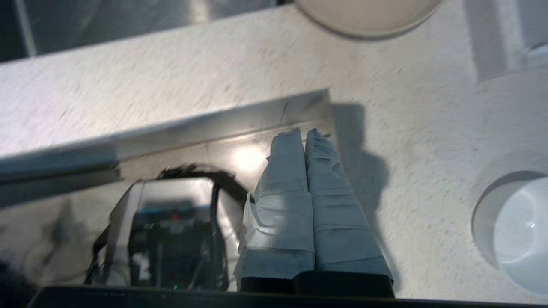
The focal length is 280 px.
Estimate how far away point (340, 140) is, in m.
0.312
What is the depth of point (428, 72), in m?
0.314
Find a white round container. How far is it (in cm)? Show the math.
Position in the image: (510, 215)
Endpoints: (510, 183), (510, 278)
Size in the image = 278 - 183 = 95 px
Real size: about 10.1 cm
Depth = focal length * real size / size in the image = 280 * 10.1 / 95 = 29.8 cm
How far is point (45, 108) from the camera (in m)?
0.304
